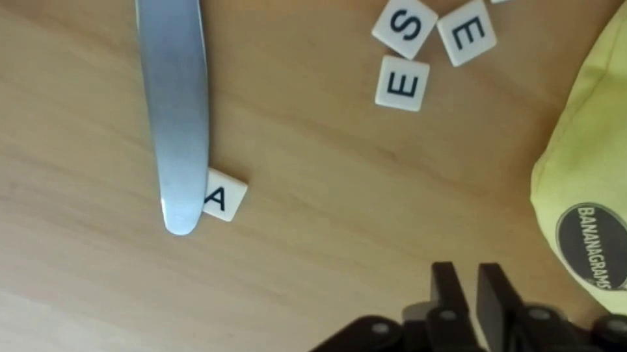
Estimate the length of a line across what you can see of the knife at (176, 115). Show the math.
Physical size ≈ 2.2 cm
Edge pixels: (149, 118), (208, 112)
Size in the image = sqrt((208 - 149)^2 + (118 - 112)^2) = 59 px
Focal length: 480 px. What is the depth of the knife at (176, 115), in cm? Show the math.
Distance = focal length * physical size / size in the image = 480 * 2.2 / 59 = 17.9 cm
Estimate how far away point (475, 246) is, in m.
0.234
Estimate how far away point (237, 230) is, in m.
0.214
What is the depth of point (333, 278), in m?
0.234
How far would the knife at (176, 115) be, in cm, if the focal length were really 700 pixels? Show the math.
Distance = focal length * physical size / size in the image = 700 * 2.2 / 59 = 26.1 cm
